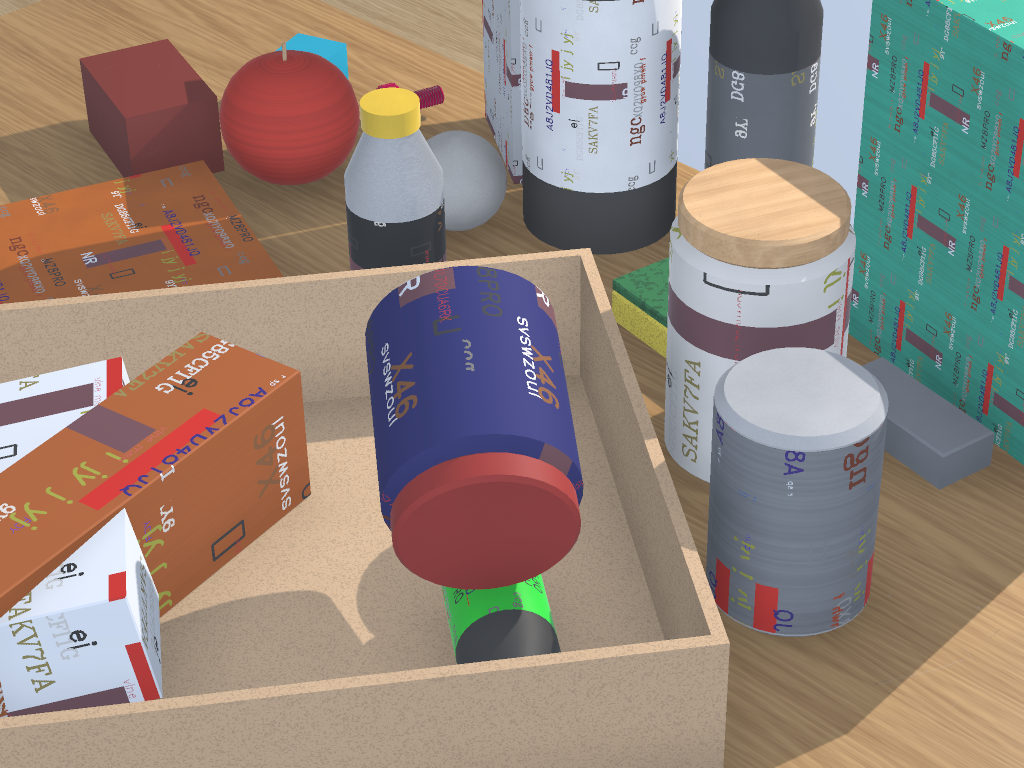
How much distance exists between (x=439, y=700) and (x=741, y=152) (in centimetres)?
45.0

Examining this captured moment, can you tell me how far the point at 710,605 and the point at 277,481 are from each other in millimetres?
246

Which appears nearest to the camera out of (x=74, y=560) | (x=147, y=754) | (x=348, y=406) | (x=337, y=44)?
(x=147, y=754)

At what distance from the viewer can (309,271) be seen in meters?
1.238

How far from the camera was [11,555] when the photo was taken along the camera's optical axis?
3.006ft

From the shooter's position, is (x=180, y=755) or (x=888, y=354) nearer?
(x=180, y=755)

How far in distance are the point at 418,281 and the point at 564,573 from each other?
16.0cm

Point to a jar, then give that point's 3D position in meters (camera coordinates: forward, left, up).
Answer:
(473, 428), at (0.892, 0.015, -0.018)

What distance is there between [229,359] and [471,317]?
0.504 feet

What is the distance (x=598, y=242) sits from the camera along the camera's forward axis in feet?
4.077

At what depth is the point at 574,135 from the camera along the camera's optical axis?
1.207m

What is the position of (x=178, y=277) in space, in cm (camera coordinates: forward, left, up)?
(120.1, 18.0, 5.8)

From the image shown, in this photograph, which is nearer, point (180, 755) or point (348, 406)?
point (180, 755)

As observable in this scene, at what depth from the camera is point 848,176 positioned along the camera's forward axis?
171.5cm

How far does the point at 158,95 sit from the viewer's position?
1.307 metres

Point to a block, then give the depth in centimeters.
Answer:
(151, 109), 129.3 centimeters

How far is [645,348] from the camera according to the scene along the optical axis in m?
1.170

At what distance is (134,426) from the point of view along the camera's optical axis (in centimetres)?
98.9

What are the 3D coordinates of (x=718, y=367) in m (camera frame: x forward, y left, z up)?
(1.025, -0.095, 0.008)
